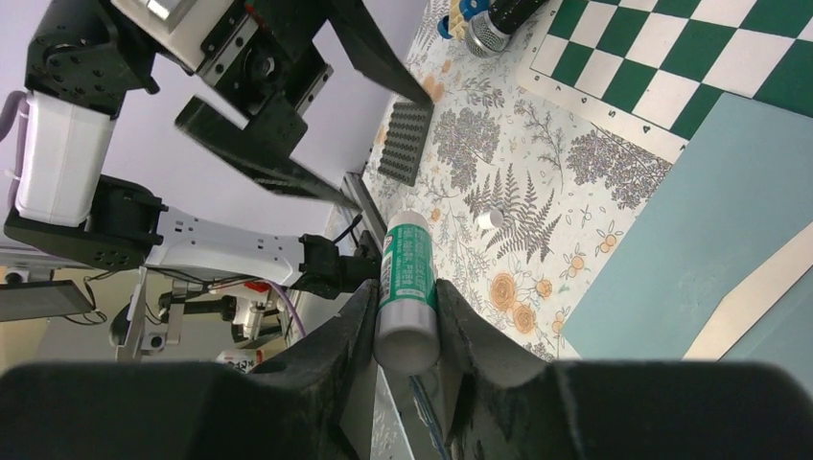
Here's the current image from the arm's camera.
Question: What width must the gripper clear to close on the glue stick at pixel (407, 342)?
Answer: 1.7 centimeters

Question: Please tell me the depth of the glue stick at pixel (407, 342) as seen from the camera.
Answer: 11.5 centimeters

